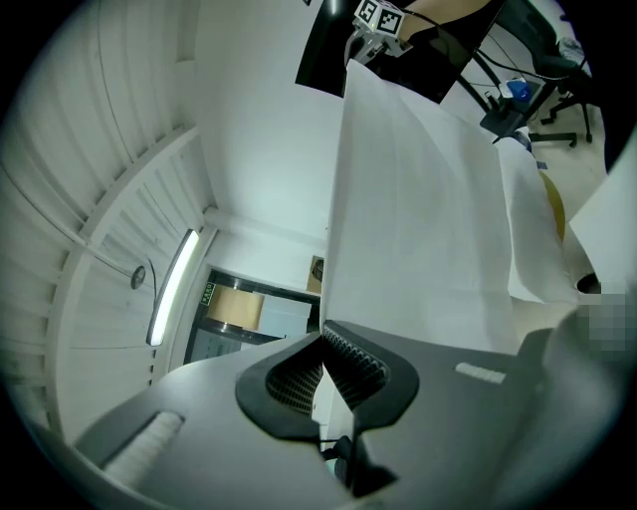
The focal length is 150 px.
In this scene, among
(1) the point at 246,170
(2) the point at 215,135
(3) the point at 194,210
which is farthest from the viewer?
(3) the point at 194,210

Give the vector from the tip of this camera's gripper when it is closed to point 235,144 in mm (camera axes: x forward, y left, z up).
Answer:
(1092, 876, 1105)

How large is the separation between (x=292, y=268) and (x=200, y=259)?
4.731 ft

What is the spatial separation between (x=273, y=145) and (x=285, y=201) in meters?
0.718

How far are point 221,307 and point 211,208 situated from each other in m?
1.590

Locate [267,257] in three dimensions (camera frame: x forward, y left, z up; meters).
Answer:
(2.362, 0.894, -0.124)

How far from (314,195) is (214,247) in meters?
1.801

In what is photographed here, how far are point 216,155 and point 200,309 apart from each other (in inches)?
86.36

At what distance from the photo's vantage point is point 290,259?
2.475m

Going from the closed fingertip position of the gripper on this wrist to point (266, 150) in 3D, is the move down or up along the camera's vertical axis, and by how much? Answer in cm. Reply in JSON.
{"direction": "up", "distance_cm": 101.9}

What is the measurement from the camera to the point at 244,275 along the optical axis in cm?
218.9

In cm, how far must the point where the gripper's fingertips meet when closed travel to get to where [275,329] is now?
256.0

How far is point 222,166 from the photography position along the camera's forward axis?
1426mm

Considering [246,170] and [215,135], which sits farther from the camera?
[246,170]

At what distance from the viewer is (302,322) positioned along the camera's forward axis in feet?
7.903

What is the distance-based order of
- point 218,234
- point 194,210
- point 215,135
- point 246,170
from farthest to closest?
point 218,234 > point 194,210 > point 246,170 > point 215,135

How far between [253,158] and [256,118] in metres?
0.432

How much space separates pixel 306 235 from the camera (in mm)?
2406

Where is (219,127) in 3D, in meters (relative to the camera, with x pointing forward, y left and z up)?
(1.023, 0.978, 1.172)

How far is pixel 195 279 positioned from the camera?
1.831 m

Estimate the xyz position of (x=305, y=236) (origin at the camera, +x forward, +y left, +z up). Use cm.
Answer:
(239.7, 27.5, 21.5)

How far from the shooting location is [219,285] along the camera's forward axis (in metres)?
2.190

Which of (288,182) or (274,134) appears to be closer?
(274,134)

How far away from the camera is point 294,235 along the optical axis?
7.684 feet

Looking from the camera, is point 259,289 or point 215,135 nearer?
point 215,135

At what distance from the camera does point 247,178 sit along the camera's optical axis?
156.5 centimetres
